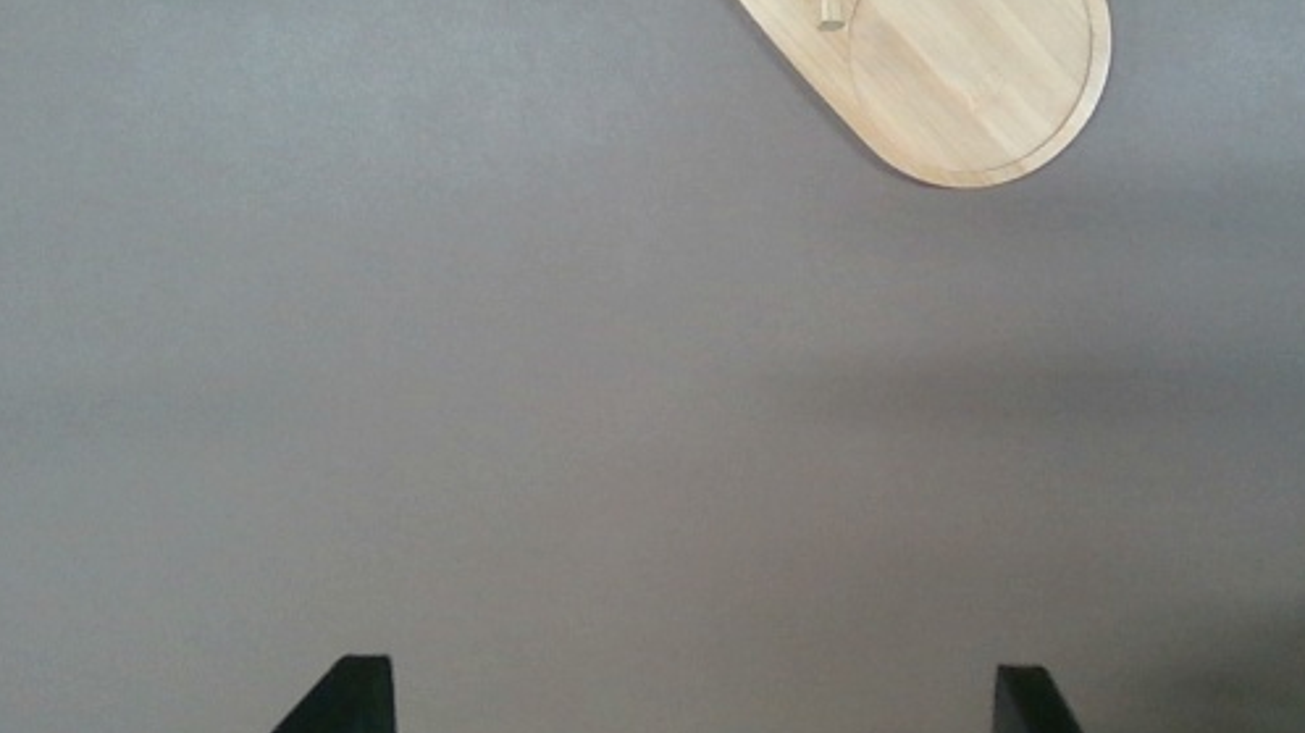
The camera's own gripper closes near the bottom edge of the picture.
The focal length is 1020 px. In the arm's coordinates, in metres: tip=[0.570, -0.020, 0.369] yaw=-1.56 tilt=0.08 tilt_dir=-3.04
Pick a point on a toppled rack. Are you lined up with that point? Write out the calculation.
Toppled rack: at (949, 27)
Spot straight below the gripper: (734, 333)
Error right in the picture ≈ 0.109 m
Error up in the picture ≈ 0.152 m
Picture right, in the arm's axes = (cos(yaw), sin(yaw)) = (cos(-1.56), sin(-1.56)) = (0.011, -1.000)
Picture up, in the arm's axes = (-sin(yaw), cos(yaw)) = (1.000, 0.011)
Move = error right × picture right + error up × picture up = 0.109 × (0.011, -1.000) + 0.152 × (1.000, 0.011) = (0.153, -0.107) m
New position = tip + move = (0.570, -0.020) + (0.153, -0.107) = (0.723, -0.127) m
Length of the move = √(0.153² + (-0.107)²) = 0.187 m
Lined up (within 0.02 m)? 0.187 ≥ 0.02, so no
